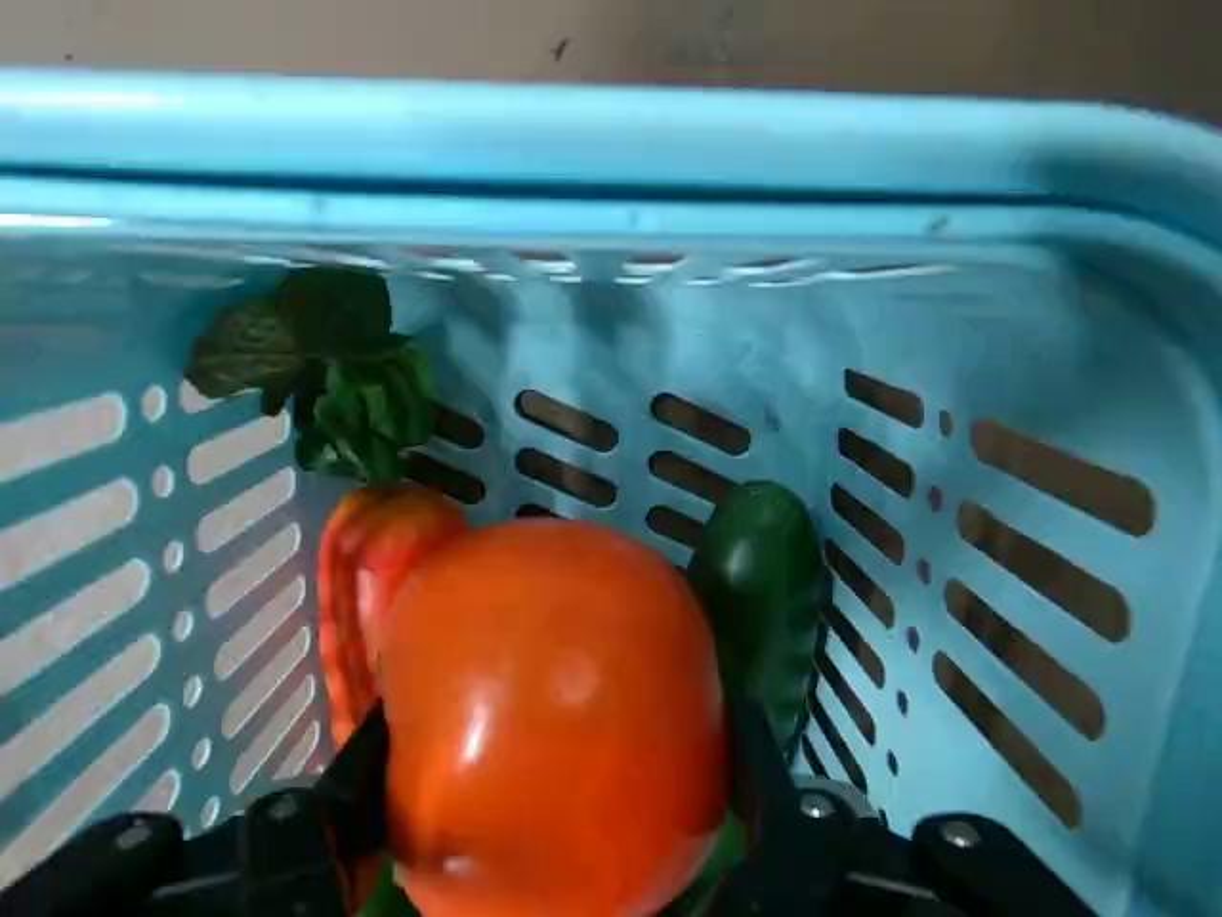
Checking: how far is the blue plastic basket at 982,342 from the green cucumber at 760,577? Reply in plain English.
The distance of the blue plastic basket at 982,342 from the green cucumber at 760,577 is about 94 mm.
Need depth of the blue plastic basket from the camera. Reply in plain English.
Along the camera's viewing axis, the blue plastic basket is 129 mm out.
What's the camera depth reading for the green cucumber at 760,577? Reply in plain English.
The green cucumber at 760,577 sits 203 mm from the camera.
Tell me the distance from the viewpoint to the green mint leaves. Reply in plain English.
The green mint leaves sits 199 mm from the camera.
